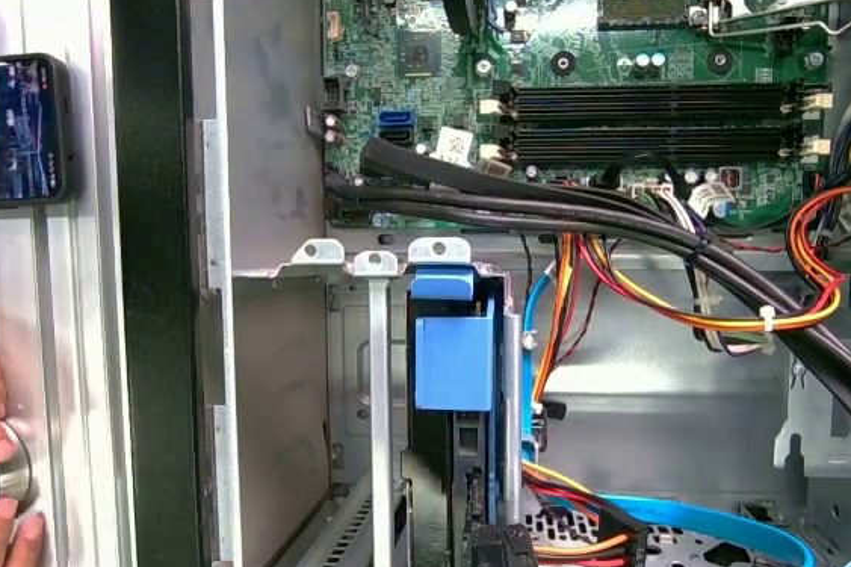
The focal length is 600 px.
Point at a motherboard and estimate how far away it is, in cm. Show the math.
Location: (578, 58)
Endpoints: (326, 82), (826, 87)
Size in the image = sqrt((826 - 326)^2 + (87 - 82)^2) = 500 px
Actual size ≈ 23.7 cm
Depth = focal length * actual size / size in the image = 600 * 23.7 / 500 = 28.4 cm
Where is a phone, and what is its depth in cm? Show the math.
Location: (27, 156)
Endpoints: (28, 55), (28, 204)
Size in the image = 204 - 55 = 149 px
Actual size ≈ 8.0 cm
Depth = focal length * actual size / size in the image = 600 * 8.0 / 149 = 32.2 cm
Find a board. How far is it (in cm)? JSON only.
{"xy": [437, 83], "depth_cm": 29.8}
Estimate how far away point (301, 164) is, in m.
0.28
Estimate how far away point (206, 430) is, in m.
0.16
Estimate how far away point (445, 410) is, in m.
0.17
